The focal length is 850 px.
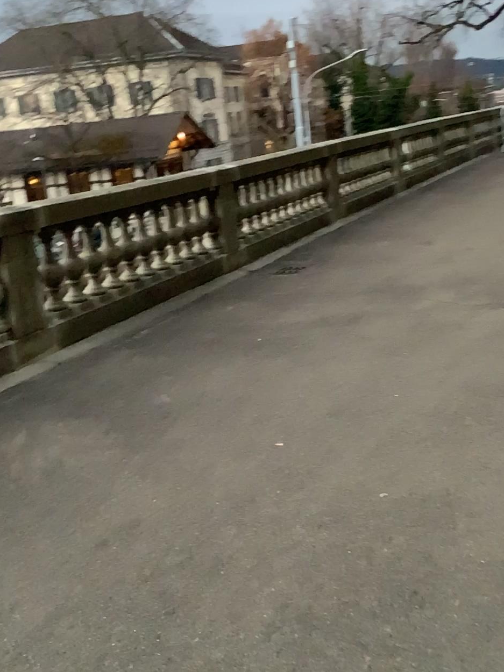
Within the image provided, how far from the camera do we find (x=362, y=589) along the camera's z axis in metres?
2.65

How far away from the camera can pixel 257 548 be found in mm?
2978

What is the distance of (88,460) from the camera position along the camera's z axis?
405 centimetres

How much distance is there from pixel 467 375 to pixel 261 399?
1.10 metres

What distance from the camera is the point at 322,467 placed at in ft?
11.7

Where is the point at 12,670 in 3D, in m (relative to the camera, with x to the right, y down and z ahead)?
(-0.68, 0.95, 2.49)

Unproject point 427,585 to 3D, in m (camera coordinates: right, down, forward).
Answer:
(0.53, 0.75, 2.63)

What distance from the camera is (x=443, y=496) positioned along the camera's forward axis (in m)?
3.16

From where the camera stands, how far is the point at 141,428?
4.40 meters

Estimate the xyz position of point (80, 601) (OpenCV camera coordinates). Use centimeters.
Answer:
(-55, 85, 280)

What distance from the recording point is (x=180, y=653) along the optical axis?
246 cm

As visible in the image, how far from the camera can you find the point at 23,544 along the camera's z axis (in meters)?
3.25

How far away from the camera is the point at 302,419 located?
13.7ft
